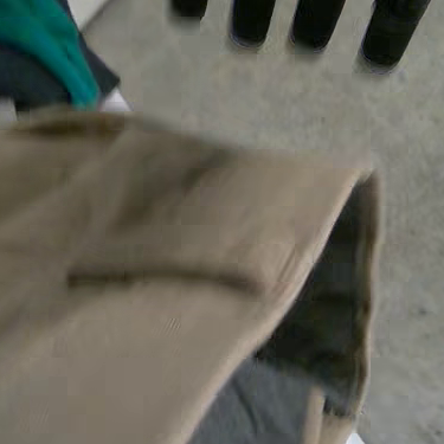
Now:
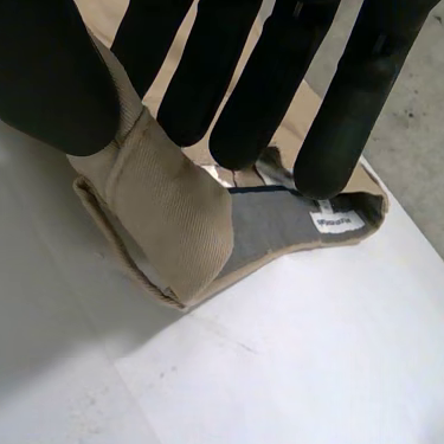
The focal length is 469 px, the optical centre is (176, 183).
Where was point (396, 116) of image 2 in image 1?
[419, 430]
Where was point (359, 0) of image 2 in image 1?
[372, 297]
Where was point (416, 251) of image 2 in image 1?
out of view
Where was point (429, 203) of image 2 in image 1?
out of view
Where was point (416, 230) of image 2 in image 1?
out of view
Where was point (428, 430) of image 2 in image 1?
out of view
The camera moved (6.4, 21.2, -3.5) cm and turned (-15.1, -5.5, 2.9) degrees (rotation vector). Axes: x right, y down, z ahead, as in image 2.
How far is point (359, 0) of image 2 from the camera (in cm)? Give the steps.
In image 1: (372, 297)
Lens distortion: small
With the camera's turn undone = (372, 297) rotated by (15.1, 5.5, -2.9) degrees = (424, 162)
Parallax in y = 162 - 0 = 162 px
Pixels from centre = 162 - 183 = -21 px
Depth = (focal length * move down - pixels from centre * move ahead) / parallax = (469 * 21.2 - (-21) * (-3.5)) / 162 = (9942.8 - 73.5) / 162 = 9869.3 / 162 = 60.9 cm
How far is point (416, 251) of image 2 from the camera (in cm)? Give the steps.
In image 1: out of view, so can't triangulate
Estimated depth ≈ 52.6 cm
